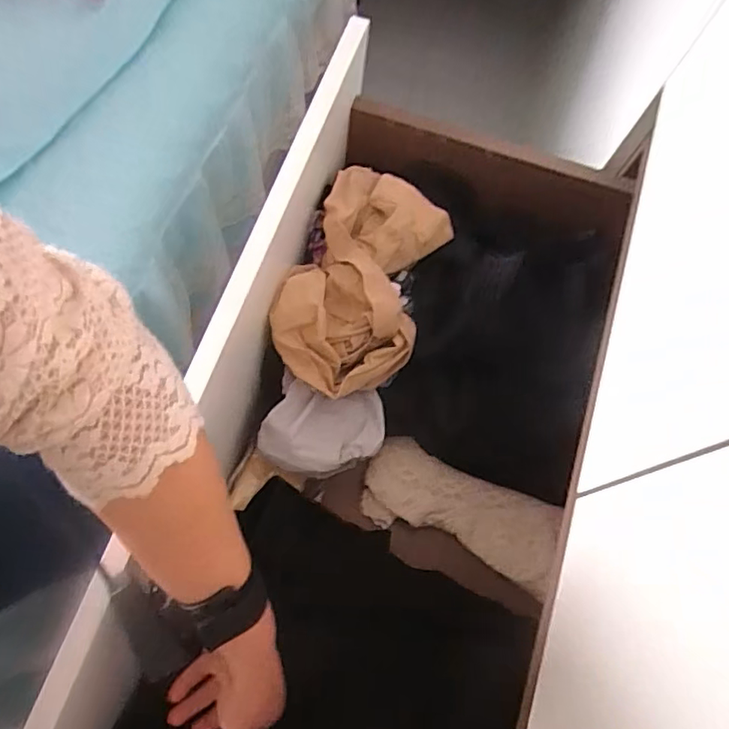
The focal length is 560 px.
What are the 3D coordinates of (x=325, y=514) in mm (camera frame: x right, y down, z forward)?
(-44, 171, 610)

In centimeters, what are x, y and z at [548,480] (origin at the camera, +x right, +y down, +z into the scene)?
(19.9, 12.9, 61.4)

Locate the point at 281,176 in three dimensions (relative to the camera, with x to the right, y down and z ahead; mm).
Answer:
(-72, -157, 495)

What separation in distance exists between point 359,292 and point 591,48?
1432 mm

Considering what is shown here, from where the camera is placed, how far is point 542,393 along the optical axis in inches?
24.22

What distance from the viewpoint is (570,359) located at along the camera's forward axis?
61.2cm

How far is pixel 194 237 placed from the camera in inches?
28.91

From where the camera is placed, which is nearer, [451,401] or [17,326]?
[17,326]

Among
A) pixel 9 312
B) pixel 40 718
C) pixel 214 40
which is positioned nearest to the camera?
pixel 9 312

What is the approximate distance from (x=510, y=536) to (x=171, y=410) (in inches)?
18.71

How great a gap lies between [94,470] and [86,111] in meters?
0.481

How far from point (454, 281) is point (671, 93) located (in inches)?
9.50

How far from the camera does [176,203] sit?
2.282 feet

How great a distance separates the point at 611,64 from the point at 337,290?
1.462m

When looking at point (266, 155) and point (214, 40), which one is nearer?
point (214, 40)

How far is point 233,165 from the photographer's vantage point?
0.829 metres

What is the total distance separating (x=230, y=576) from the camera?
0.321 m

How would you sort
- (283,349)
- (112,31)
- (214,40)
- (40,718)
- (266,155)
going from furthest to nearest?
1. (266,155)
2. (214,40)
3. (112,31)
4. (283,349)
5. (40,718)

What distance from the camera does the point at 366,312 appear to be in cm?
55.9

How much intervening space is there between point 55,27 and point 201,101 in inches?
6.94

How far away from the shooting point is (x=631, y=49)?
1.611 metres

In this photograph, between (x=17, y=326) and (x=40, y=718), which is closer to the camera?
(x=17, y=326)

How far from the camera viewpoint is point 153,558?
0.298m
